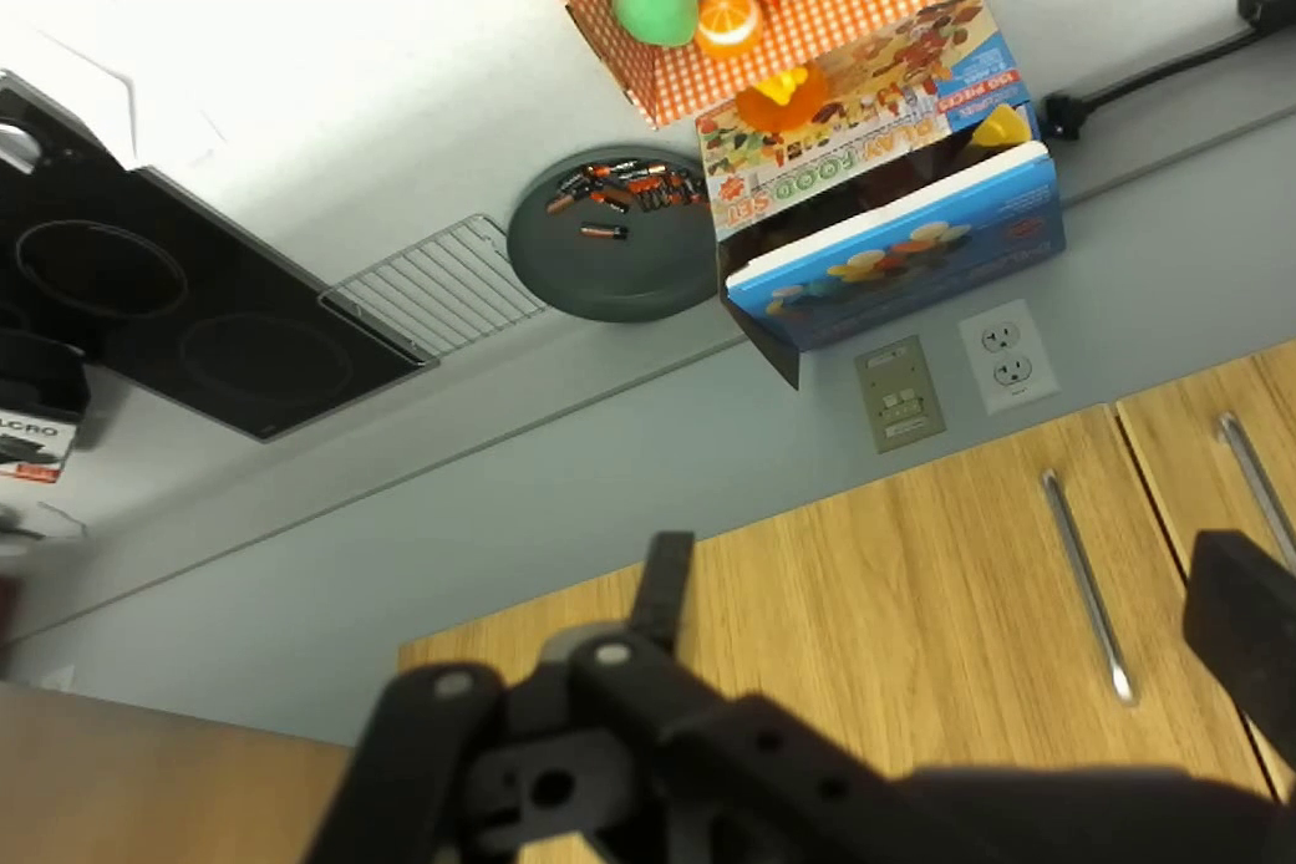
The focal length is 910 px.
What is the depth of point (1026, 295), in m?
0.89
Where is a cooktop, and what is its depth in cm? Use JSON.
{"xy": [102, 265], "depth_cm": 92.8}
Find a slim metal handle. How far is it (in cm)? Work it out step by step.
Pixel: (1048, 477)
Edge pixels: (1047, 469), (1129, 705)
Span in pixels = √((1129 - 1047)² + (705 - 469)²) = 250 px
Physical span ≈ 11.2 cm
Distance from the camera = focal length × physical span / span in pixels = 910 × 11.2 / 250 = 40.8 cm
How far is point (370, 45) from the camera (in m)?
0.77
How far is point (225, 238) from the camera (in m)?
0.92
